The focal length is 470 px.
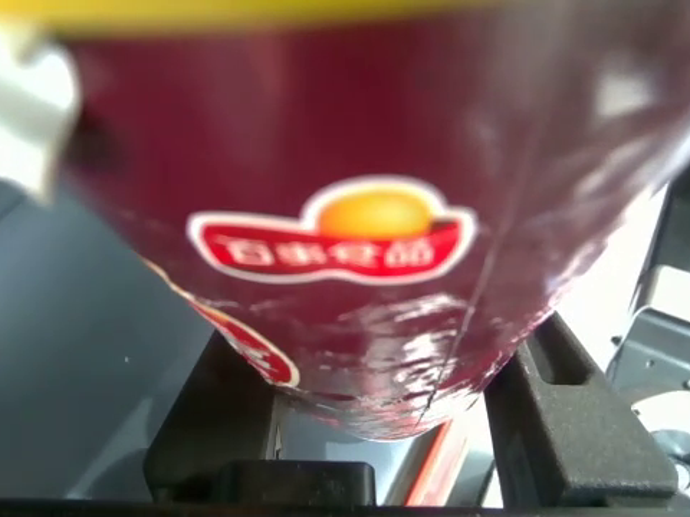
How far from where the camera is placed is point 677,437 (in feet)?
1.125

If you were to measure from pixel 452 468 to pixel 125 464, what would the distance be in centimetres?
15.0

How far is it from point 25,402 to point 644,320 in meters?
0.438

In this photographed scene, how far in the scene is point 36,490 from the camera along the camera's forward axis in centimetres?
20.1

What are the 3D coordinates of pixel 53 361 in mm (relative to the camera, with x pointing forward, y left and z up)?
(234, 147, -52)

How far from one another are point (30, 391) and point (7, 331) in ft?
0.128

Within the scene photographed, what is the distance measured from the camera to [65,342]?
239 millimetres

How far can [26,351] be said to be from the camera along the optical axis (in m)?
0.236

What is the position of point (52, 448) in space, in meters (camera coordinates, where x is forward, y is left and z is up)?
(0.211, 0.134, -0.087)

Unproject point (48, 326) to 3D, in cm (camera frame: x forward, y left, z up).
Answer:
(24.4, 15.6, -3.6)

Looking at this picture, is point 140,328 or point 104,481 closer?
point 104,481

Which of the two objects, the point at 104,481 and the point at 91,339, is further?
the point at 91,339

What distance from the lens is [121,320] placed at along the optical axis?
0.813ft

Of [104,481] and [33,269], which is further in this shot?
[33,269]

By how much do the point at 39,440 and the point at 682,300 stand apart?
1.491 ft

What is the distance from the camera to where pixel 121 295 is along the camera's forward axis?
10.06 inches

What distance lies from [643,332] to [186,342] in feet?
1.188

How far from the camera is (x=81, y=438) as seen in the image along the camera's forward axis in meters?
0.214

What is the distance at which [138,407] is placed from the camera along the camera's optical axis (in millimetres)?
224

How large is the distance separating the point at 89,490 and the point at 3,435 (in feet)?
0.167

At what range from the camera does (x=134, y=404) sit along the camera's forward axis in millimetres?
224
